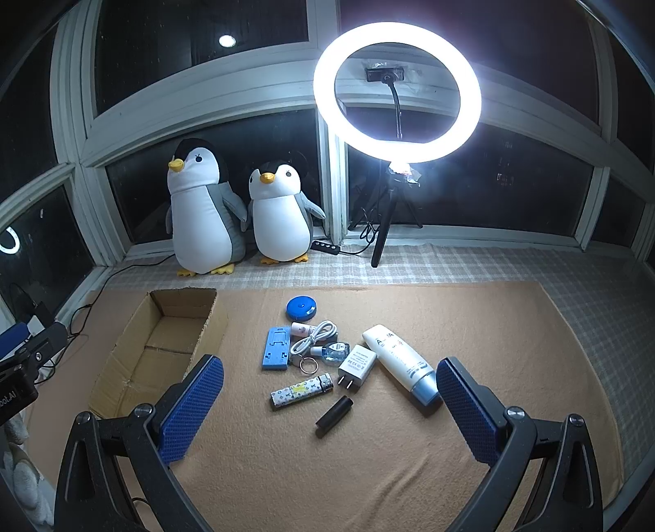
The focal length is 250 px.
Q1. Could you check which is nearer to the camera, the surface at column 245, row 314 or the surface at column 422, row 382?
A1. Should be the surface at column 422, row 382.

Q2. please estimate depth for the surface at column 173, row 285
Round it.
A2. Its depth is about 51 centimeters.

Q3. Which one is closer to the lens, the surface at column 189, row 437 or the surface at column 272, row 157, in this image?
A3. The surface at column 189, row 437 is closer to the camera.

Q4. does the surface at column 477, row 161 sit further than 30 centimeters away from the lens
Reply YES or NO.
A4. YES

